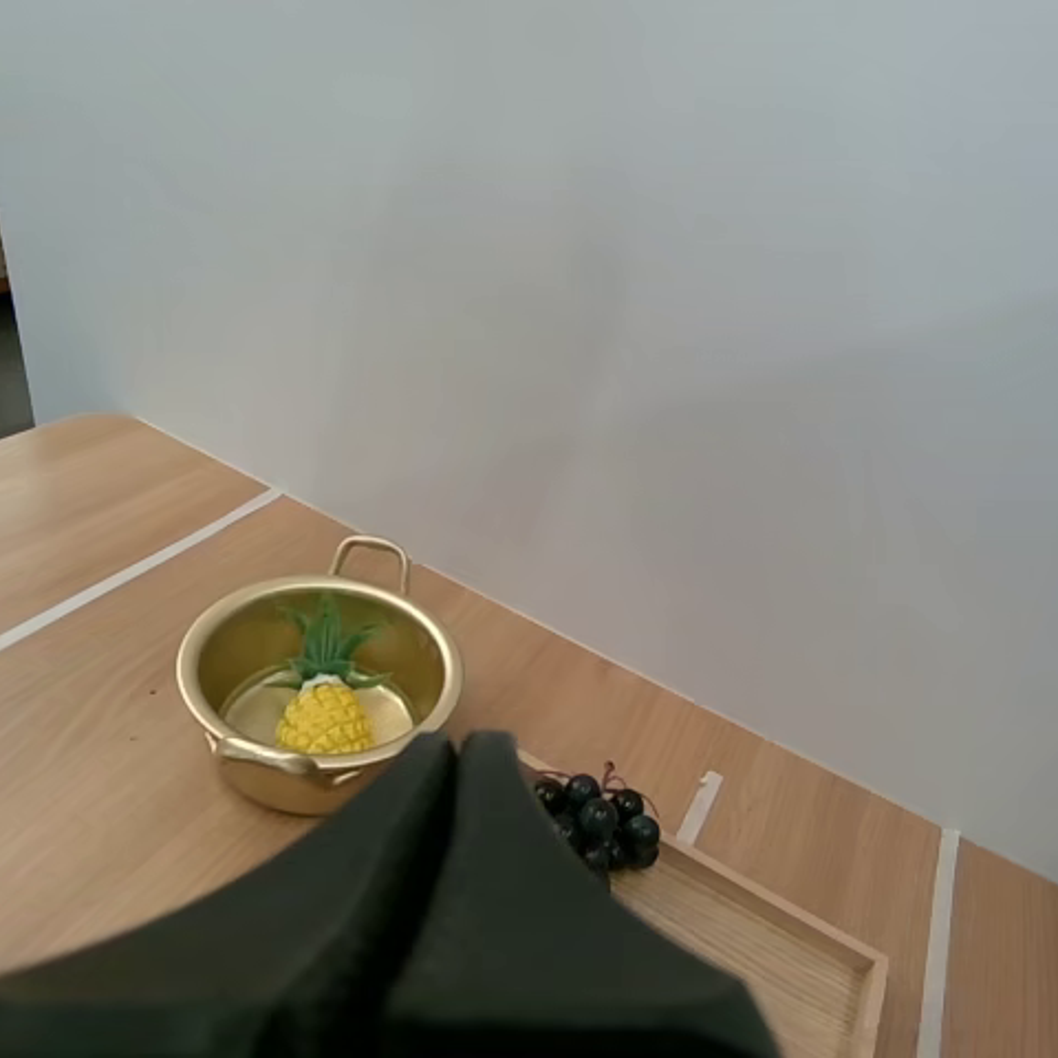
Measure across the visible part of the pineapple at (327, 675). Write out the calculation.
Real size ≈ 6.1 cm
Opposite edges: (291, 671), (380, 683)
Size in the image = √((380 - 291)² + (683 - 671)²) = 90 px
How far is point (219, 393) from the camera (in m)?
0.758
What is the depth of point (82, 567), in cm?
64.0
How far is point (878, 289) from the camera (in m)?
0.478
